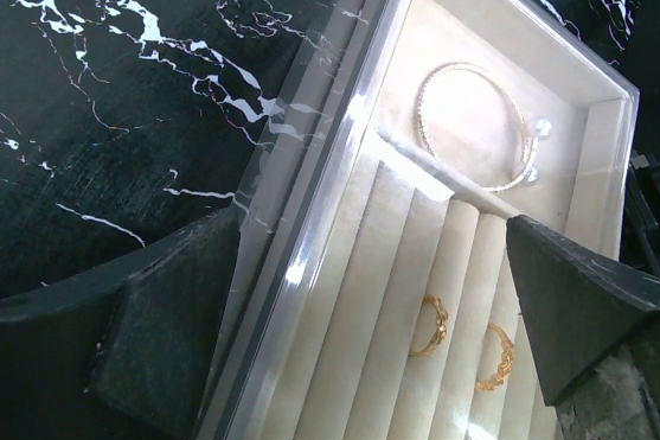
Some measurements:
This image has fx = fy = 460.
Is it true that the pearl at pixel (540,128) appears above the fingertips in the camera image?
yes
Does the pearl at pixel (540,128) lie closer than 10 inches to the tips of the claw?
yes
